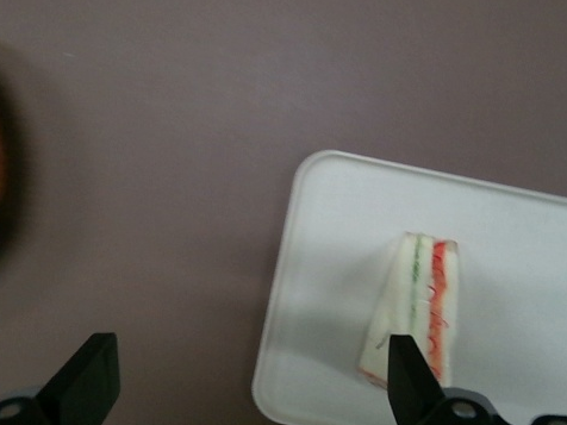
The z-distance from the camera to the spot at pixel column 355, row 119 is 42 centimeters.
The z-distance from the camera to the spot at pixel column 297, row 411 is 45 centimeters.
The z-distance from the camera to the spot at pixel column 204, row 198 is 44 centimeters.
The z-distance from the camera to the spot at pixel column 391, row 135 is 42 centimeters.
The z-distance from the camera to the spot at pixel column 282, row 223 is 44 centimeters.
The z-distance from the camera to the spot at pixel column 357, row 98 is 42 centimeters.
